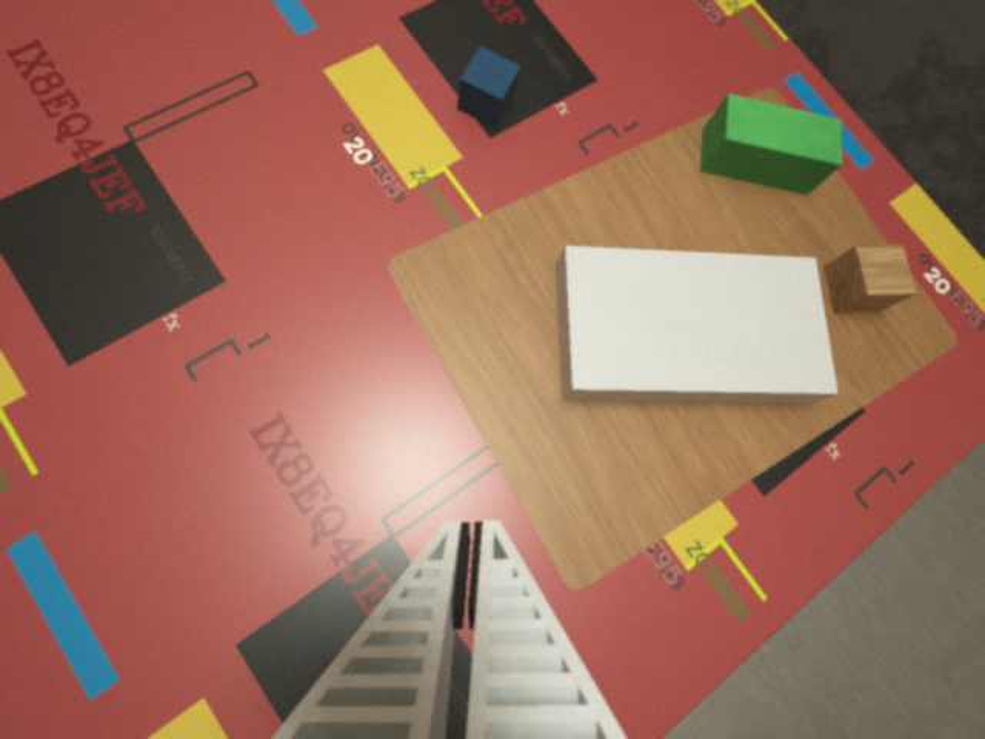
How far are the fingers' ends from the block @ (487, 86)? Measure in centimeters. 40.8 cm
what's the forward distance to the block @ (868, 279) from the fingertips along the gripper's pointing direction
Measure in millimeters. 337 mm
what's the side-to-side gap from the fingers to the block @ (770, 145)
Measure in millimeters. right: 211 mm
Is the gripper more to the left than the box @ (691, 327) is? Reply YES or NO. YES
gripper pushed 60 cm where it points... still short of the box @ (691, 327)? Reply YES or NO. NO
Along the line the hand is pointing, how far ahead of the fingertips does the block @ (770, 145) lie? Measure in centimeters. 38.2 cm
